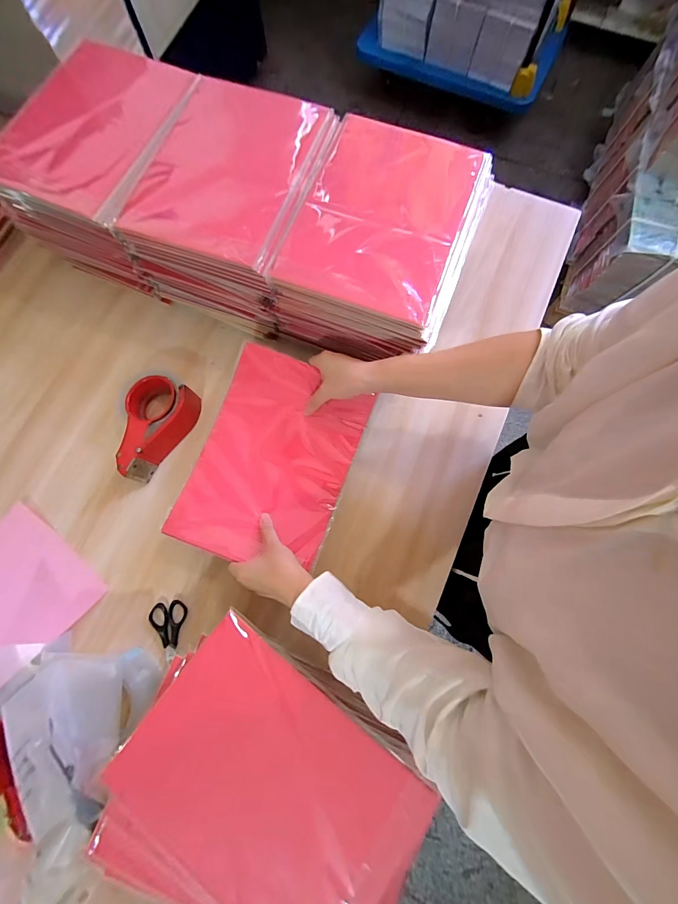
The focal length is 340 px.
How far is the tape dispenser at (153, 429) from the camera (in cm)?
54.0
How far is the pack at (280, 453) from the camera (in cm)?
48.7
